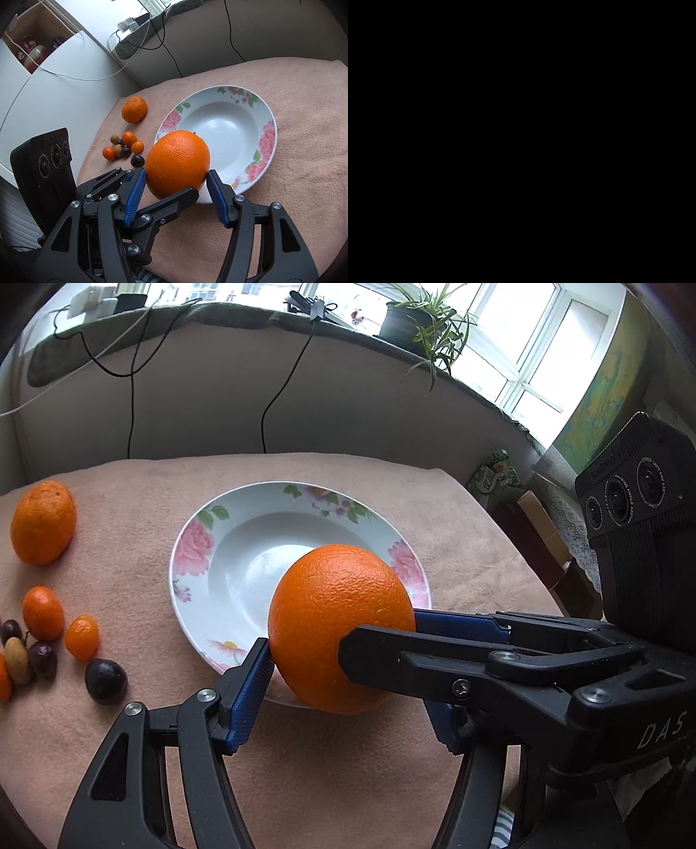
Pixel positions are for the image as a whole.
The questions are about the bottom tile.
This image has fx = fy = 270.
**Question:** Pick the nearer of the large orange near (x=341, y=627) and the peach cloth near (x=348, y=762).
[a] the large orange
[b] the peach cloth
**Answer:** a

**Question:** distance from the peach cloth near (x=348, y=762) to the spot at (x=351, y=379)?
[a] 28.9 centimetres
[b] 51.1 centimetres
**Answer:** b

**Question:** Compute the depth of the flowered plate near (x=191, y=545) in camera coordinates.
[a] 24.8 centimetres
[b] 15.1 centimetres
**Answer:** b

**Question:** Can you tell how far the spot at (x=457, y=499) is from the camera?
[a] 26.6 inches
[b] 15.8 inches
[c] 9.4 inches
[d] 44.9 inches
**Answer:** b

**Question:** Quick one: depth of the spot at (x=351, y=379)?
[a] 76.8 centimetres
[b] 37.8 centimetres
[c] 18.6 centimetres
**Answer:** b

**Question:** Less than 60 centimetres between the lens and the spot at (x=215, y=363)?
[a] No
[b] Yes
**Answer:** b

